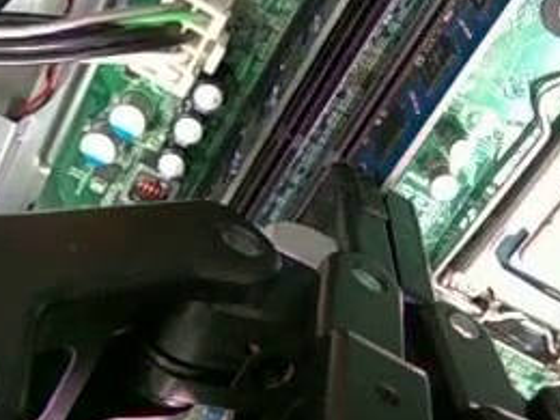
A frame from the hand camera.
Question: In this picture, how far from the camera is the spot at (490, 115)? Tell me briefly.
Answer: Seen from the camera, the spot at (490, 115) lies at a depth of 0.190 m.

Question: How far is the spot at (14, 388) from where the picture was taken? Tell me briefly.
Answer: The camera sees the spot at (14, 388) at a depth of 0.077 m.

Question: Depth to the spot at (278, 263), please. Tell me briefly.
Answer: From the lens, the spot at (278, 263) is about 0.120 m away.

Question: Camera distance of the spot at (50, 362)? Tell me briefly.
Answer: The distance from the camera to the spot at (50, 362) is 0.099 m.

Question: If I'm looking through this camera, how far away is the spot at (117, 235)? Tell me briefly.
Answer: The distance from the camera to the spot at (117, 235) is 0.106 m.

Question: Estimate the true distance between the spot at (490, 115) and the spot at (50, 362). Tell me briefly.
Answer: Measured in 3D, the distance from the spot at (490, 115) to the spot at (50, 362) is 0.122 m.

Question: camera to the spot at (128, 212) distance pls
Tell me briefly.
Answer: The z-distance from the camera to the spot at (128, 212) is 0.111 m.

